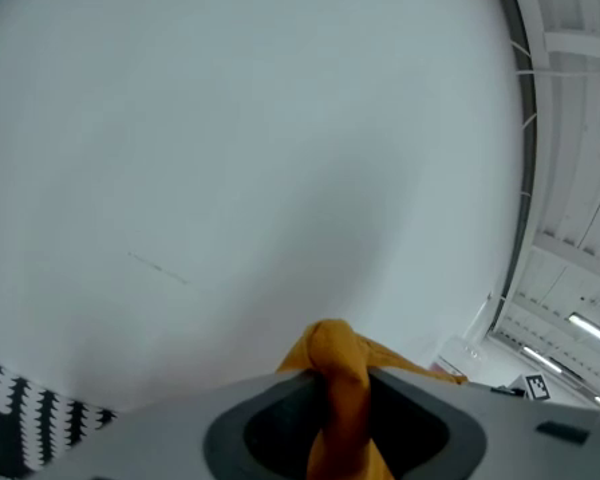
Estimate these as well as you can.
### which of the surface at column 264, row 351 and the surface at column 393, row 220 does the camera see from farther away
the surface at column 393, row 220

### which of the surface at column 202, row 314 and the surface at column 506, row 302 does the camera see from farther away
the surface at column 506, row 302

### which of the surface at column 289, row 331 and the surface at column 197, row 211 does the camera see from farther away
the surface at column 289, row 331

